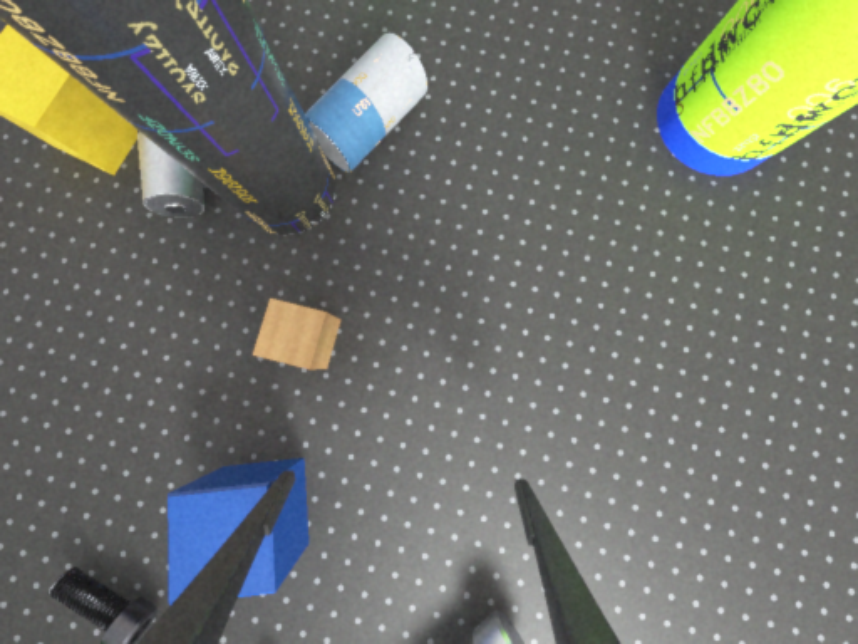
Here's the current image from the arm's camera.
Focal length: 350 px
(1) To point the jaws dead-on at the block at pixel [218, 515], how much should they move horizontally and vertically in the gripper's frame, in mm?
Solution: 72 left and 8 down
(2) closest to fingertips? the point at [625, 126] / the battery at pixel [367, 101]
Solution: battery at pixel [367, 101]
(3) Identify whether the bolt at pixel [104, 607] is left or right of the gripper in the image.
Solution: left
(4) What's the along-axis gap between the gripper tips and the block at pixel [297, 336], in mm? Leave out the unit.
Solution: 36
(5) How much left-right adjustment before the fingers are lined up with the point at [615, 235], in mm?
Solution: 110 right
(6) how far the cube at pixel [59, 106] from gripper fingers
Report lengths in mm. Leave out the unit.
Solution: 231
